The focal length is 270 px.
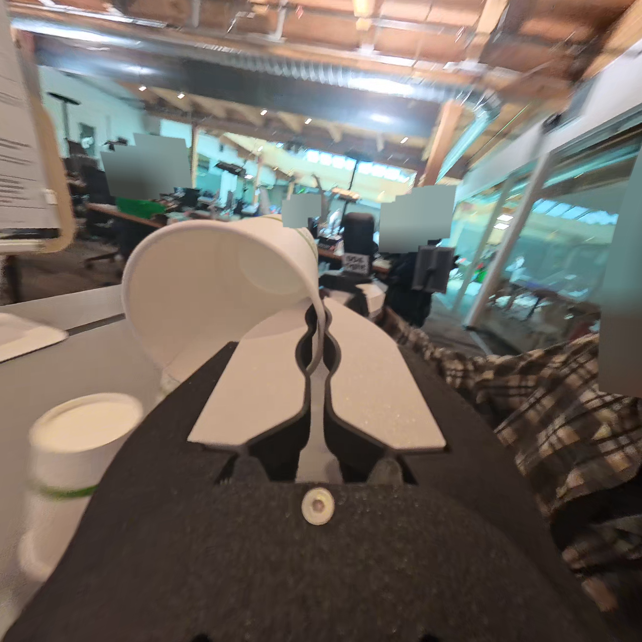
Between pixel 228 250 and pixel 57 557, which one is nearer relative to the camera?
pixel 228 250

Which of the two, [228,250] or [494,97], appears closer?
[228,250]

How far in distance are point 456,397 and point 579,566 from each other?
31.6 centimetres

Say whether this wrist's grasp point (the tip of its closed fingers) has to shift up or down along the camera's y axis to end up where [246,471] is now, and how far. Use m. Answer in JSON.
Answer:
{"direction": "down", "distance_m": 0.042}

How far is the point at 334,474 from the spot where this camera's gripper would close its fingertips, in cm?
28.8

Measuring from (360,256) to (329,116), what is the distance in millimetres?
4671

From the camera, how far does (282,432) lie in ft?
0.22

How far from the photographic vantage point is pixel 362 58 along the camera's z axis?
317.4 cm

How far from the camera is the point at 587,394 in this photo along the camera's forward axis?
308mm

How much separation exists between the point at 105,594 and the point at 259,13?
16.212 feet

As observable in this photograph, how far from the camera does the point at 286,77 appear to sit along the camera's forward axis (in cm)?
381.2

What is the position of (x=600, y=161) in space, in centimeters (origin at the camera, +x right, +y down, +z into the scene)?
(308.8, -176.6, 297.4)

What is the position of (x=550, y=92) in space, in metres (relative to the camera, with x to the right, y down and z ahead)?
(2.597, -2.586, 3.052)

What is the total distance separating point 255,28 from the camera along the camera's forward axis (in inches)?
136.67

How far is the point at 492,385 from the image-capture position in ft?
1.40

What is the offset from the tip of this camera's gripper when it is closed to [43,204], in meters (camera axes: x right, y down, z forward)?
(-0.438, -0.175, 0.284)

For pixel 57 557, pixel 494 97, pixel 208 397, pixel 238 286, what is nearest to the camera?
pixel 208 397

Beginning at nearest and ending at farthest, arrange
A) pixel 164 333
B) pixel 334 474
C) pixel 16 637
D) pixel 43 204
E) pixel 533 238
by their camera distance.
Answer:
pixel 16 637 < pixel 164 333 < pixel 334 474 < pixel 43 204 < pixel 533 238

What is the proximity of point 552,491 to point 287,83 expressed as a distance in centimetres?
509.3

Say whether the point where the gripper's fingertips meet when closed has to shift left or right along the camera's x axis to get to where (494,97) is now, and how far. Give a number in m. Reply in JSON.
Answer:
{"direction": "right", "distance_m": 1.955}

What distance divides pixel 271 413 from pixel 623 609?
0.34 meters

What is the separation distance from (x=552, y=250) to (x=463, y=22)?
8.921 feet

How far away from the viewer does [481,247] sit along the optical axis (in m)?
4.66

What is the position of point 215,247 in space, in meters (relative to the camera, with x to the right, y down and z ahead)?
(-0.056, -0.039, 0.143)

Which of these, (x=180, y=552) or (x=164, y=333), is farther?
(x=164, y=333)

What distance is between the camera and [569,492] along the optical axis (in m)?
0.26

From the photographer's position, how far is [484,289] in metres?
3.98
